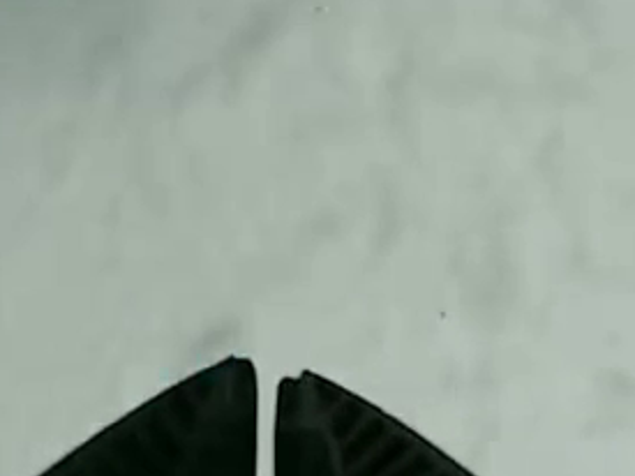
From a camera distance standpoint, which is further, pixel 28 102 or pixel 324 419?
pixel 28 102

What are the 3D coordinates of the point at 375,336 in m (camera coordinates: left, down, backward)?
(-0.013, 0.022, -0.228)

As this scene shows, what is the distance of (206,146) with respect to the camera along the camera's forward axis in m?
0.218

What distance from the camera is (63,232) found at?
0.211m

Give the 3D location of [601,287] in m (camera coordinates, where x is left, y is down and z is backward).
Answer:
(-0.066, 0.012, -0.242)

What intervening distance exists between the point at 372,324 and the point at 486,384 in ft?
0.100

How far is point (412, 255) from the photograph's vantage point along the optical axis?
230 millimetres

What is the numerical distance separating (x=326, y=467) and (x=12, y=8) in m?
0.131

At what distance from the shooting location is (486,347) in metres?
0.234

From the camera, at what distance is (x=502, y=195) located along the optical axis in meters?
0.235

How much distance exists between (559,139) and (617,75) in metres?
0.021

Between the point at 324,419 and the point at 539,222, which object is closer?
the point at 324,419

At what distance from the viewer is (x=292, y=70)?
22.3cm

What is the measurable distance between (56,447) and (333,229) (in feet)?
0.239

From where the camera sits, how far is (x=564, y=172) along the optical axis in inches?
9.41

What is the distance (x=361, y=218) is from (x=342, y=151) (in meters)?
0.015

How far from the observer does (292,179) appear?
0.223 m

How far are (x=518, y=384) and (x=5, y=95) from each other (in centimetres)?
12.7

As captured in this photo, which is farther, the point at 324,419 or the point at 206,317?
the point at 206,317

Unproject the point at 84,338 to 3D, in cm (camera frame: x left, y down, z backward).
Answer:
(4.7, 2.0, -21.2)

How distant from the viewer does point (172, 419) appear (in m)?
0.122
